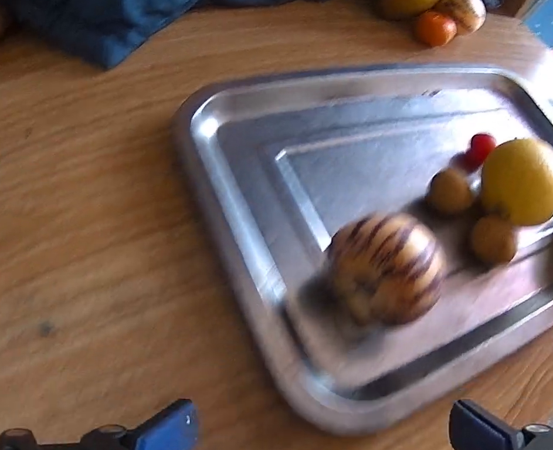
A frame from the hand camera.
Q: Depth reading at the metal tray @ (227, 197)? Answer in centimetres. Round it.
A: approx. 21 cm
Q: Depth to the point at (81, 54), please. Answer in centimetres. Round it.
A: approx. 26 cm
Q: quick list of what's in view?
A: tray, assorted fruit, blue cloth, wooden table, gripper fingers
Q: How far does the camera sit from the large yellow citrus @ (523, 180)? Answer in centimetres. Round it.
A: approx. 22 cm
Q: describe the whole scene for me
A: A shiny rectangular metal tray sits on a wood-grain table with several round fruits on it, including a striped one and a yellow one. More fruit and some dark blue fabric are at the far edge of the table. Two gripper fingertips poke in along the bottom of the frame.
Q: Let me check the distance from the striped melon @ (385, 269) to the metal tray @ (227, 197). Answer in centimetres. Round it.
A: approx. 9 cm
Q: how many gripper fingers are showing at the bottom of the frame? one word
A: two
